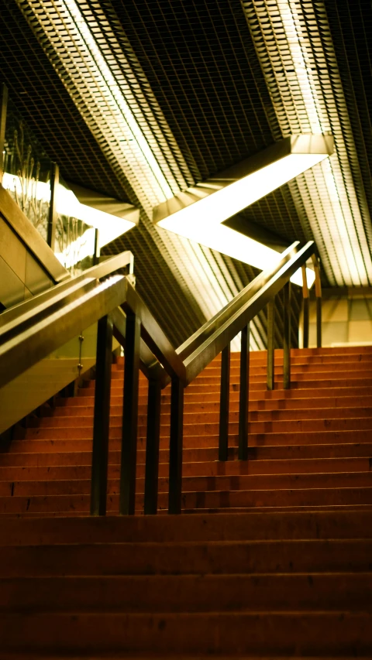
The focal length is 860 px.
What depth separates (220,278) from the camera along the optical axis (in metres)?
11.9

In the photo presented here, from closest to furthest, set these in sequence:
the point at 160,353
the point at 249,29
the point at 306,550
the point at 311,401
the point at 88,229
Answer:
the point at 306,550 < the point at 160,353 < the point at 311,401 < the point at 249,29 < the point at 88,229

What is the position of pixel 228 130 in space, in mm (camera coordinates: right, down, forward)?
(416, -1967, 8500)

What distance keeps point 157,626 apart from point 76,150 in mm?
7456

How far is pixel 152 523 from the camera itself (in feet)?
9.34

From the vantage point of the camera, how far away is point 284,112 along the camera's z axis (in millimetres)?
8227

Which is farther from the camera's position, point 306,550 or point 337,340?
point 337,340

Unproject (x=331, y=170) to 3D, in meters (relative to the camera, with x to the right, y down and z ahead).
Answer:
(1.57, -1.73, 9.35)

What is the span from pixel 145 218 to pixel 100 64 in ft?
9.31

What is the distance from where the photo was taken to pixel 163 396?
6328 mm

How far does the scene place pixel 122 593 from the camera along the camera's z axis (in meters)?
2.33

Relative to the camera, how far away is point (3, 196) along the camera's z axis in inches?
239

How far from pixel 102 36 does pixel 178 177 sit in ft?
7.97

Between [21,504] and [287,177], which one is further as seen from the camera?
[287,177]

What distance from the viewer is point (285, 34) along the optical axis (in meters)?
7.11

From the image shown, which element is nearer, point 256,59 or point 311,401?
point 311,401

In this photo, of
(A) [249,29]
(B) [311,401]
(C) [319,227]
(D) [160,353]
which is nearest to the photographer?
(D) [160,353]

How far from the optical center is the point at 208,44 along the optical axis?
23.5 feet

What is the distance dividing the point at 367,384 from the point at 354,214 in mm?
4705

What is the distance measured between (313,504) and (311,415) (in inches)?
73.1

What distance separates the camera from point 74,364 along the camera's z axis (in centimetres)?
739

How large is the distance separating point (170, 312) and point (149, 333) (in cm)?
975

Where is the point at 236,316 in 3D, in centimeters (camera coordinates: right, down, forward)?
(30, -8, 504)
